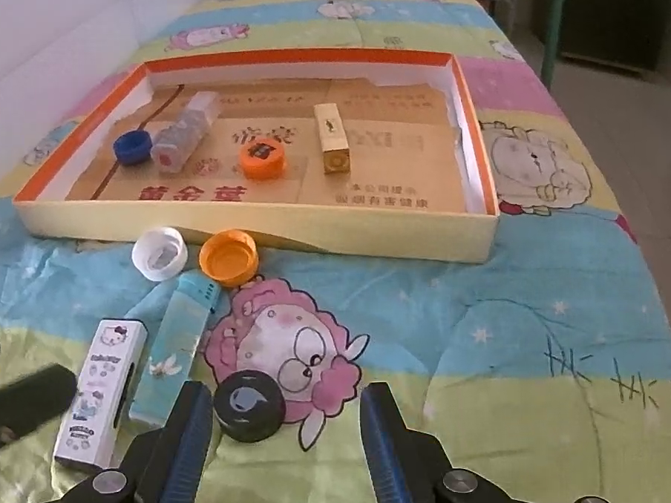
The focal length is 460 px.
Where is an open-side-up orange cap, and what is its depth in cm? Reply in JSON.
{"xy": [229, 257], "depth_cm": 24.5}
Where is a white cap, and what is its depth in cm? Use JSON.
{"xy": [160, 251], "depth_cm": 25.4}
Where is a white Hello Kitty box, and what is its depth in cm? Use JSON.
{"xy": [101, 395], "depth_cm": 19.0}
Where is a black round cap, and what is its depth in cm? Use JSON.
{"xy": [249, 406], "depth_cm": 18.0}
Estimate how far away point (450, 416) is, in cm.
17.7
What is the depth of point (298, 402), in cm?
19.1
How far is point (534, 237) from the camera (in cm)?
24.1
